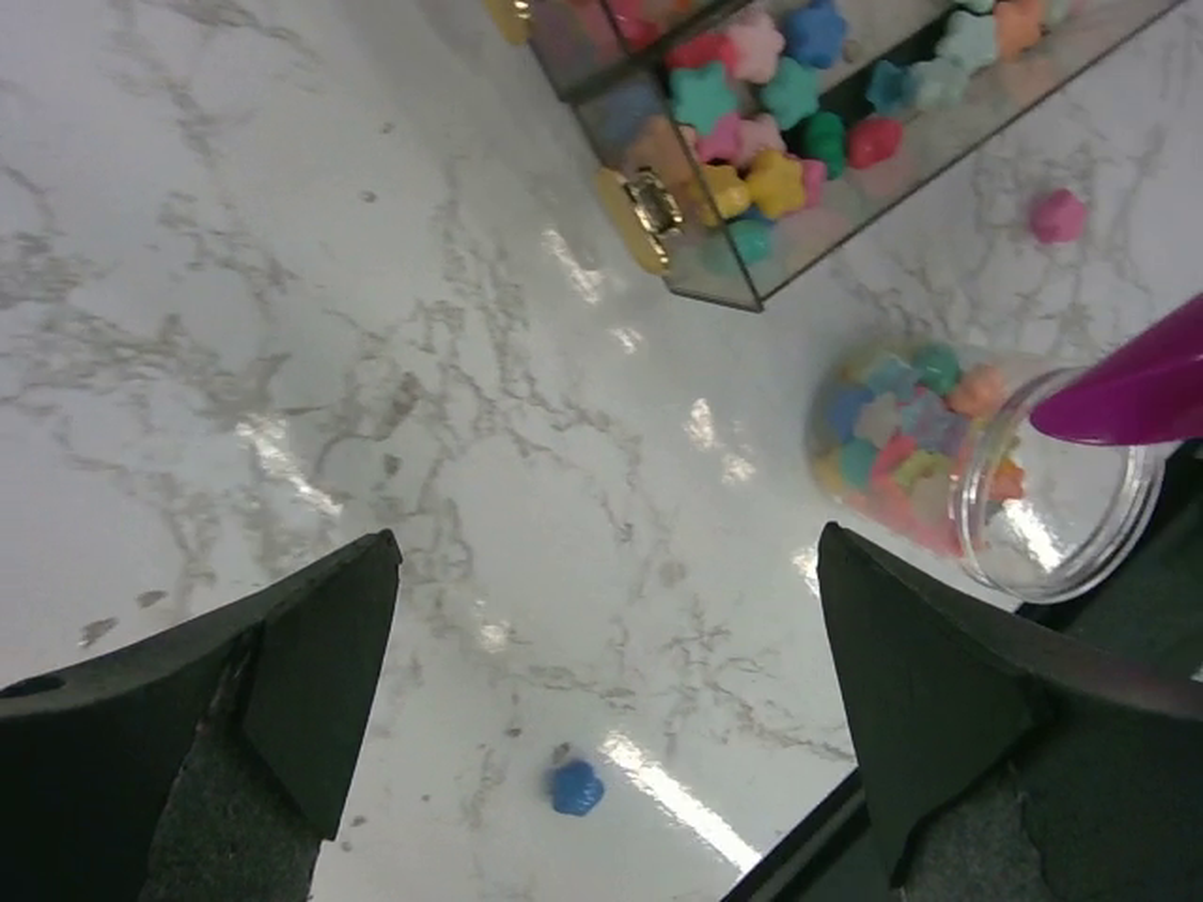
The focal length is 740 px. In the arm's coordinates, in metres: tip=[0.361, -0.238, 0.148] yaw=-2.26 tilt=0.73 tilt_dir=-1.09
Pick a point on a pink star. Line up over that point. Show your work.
Pink star: at (758, 42)
Where the gripper would land: (486, 429)
Gap right in the image ≈ 0.095 m
Gap up in the image ≈ 0.136 m
Image right, in the arm's axes = (cos(yaw), sin(yaw)) = (cos(-2.26), sin(-2.26)) = (-0.636, -0.772)
Image up, in the arm's axes = (-sin(yaw), cos(yaw)) = (0.772, -0.636)
Move = gap right × image right + gap up × image up = 0.095 × (-0.636, -0.772) + 0.136 × (0.772, -0.636) = (0.045, -0.160) m
Goal = tip + move = (0.361, -0.238) + (0.045, -0.160) = (0.406, -0.398) m
Length of the move = √(0.045² + (-0.160)²) = 0.166 m
Lined up before the move (within 0.02 m)? 0.166 ≥ 0.02, so no
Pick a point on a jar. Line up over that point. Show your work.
Jar: at (925, 442)
Where the gripper would land: (486, 429)
Gap right in the image ≈ 0.156 m
Gap up in the image ≈ -0.006 m
Image right, in the arm's axes = (cos(yaw), sin(yaw)) = (cos(-2.26), sin(-2.26)) = (-0.636, -0.772)
Image up, in the arm's axes = (-sin(yaw), cos(yaw)) = (0.772, -0.636)
Move = gap right × image right + gap up × image up = 0.156 × (-0.636, -0.772) + (-0.006) × (0.772, -0.636) = (-0.104, -0.117) m
Goal = tip + move = (0.361, -0.238) + (-0.104, -0.117) = (0.257, -0.355) m
Length of the move = √((-0.104)² + (-0.117)²) = 0.157 m
Lined up before the move (within 0.02 m)? 0.157 ≥ 0.02, so no
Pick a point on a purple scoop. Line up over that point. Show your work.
Purple scoop: at (1138, 395)
Where the gripper would land: (486, 429)
Gap right in the image ≈ 0.183 m
Gap up in the image ≈ 0.019 m
Image right, in the arm's axes = (cos(yaw), sin(yaw)) = (cos(-2.26), sin(-2.26)) = (-0.636, -0.772)
Image up, in the arm's axes = (-sin(yaw), cos(yaw)) = (0.772, -0.636)
Move = gap right × image right + gap up × image up = 0.183 × (-0.636, -0.772) + 0.019 × (0.772, -0.636) = (-0.102, -0.153) m
Goal = tip + move = (0.361, -0.238) + (-0.102, -0.153) = (0.259, -0.391) m
Length of the move = √((-0.102)² + (-0.153)²) = 0.184 m
Lined up before the move (within 0.02 m)? 0.184 ≥ 0.02, so no
